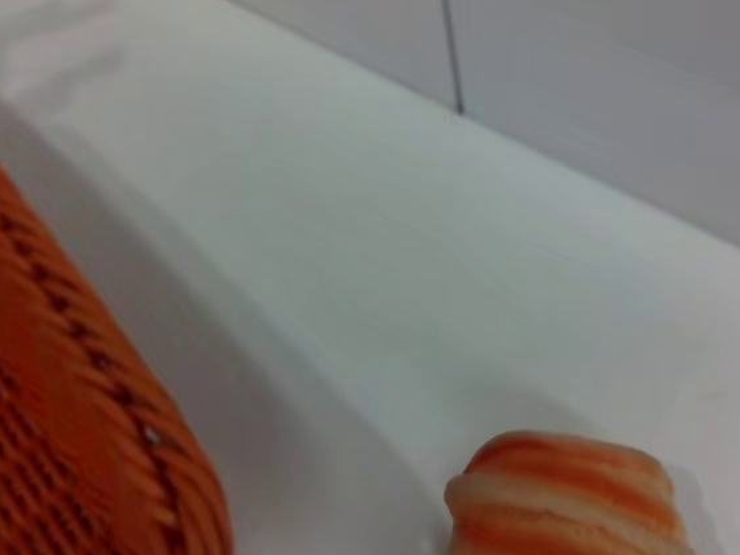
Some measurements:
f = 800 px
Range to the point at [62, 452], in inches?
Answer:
approximately 9.9 in
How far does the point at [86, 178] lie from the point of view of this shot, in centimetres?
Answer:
approximately 35.0 cm
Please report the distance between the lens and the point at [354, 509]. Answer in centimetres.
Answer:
approximately 24.5 cm
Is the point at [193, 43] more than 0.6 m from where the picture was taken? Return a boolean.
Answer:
false
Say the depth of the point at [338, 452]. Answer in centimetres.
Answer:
approximately 25.6 cm
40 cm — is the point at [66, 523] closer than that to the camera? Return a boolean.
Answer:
true
